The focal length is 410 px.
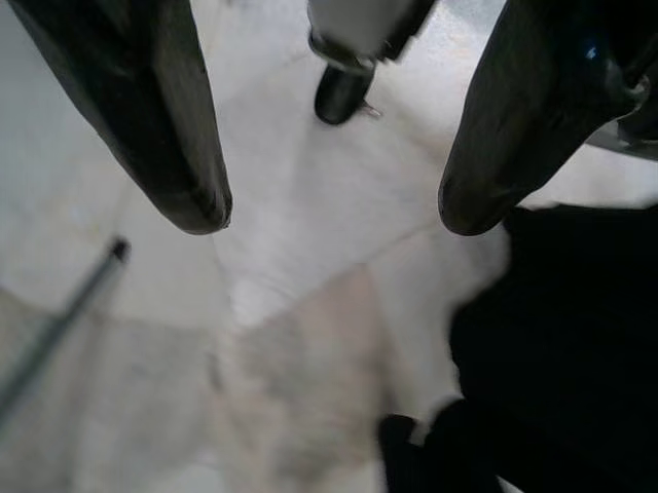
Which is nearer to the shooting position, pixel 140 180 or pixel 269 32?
pixel 140 180

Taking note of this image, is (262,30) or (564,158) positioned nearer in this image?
(564,158)

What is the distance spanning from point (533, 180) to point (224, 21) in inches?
24.30

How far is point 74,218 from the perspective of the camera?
0.564m

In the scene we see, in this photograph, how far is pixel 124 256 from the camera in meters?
0.575

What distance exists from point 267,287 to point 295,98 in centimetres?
28.1

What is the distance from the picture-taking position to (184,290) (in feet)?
1.948

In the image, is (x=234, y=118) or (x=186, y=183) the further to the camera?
(x=234, y=118)

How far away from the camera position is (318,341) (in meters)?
0.622

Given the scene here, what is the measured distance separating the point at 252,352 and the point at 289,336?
61mm

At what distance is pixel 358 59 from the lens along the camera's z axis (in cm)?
34.1

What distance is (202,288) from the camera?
1.957ft

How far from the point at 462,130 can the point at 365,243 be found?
1.753 ft

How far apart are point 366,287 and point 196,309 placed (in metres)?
0.255

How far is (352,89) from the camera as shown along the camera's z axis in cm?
54.9

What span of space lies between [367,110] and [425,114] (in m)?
0.089

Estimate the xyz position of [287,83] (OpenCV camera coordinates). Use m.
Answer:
(-0.063, -0.247, 0.588)

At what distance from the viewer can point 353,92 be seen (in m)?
0.552

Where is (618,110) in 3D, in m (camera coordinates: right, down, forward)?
(0.044, -0.022, 0.061)

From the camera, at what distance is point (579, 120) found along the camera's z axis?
0.205 feet

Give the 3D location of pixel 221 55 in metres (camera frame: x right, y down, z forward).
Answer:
(-0.155, -0.281, 0.572)
